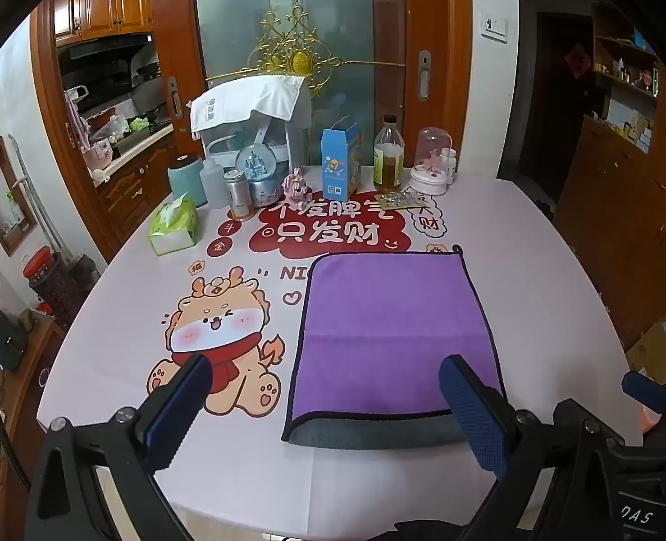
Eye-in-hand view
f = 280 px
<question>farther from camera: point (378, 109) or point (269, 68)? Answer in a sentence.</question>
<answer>For point (378, 109) versus point (269, 68), the deeper object is point (378, 109).</answer>
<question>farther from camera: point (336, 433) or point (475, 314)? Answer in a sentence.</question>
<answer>For point (336, 433) versus point (475, 314), the deeper object is point (475, 314).</answer>
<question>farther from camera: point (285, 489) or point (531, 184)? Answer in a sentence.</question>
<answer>For point (285, 489) versus point (531, 184), the deeper object is point (531, 184).</answer>
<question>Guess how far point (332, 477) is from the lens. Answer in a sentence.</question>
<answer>From where the picture was taken, point (332, 477) is about 25.1 cm away.</answer>
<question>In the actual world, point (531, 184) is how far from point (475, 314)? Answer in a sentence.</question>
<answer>The vector from point (531, 184) to point (475, 314) has a length of 309.9 cm.</answer>
